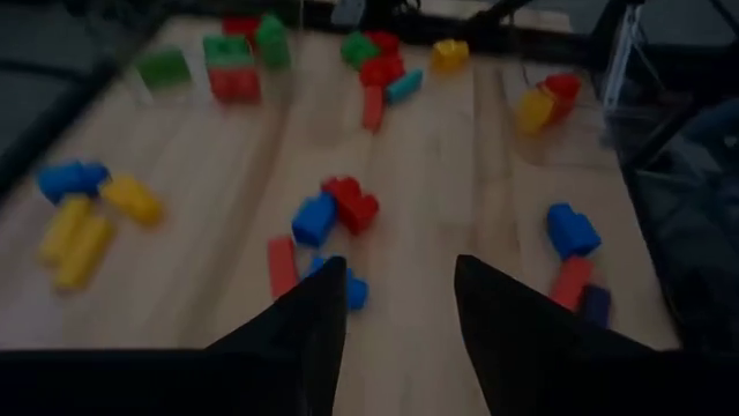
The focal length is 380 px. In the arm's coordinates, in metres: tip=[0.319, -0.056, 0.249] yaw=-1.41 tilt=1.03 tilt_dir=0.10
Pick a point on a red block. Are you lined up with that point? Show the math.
Red block: at (358, 203)
Spot straight below the gripper: below the image
Gap right in the image ≈ -0.005 m
Gap up in the image ≈ 0.204 m
Image right, in the arm's axes = (cos(yaw), sin(yaw)) = (cos(-1.41), sin(-1.41)) = (0.160, -0.987)
Image up, in the arm's axes = (-sin(yaw), cos(yaw)) = (0.987, 0.160)
Move = gap right × image right + gap up × image up = -0.005 × (0.160, -0.987) + 0.204 × (0.987, 0.160) = (0.201, 0.038) m
Goal = tip + move = (0.319, -0.056) + (0.201, 0.038) = (0.520, -0.018) m
Length of the move = √(0.201² + 0.038²) = 0.205 m
Lined up (within 0.02 m)? 0.205 ≥ 0.02, so no
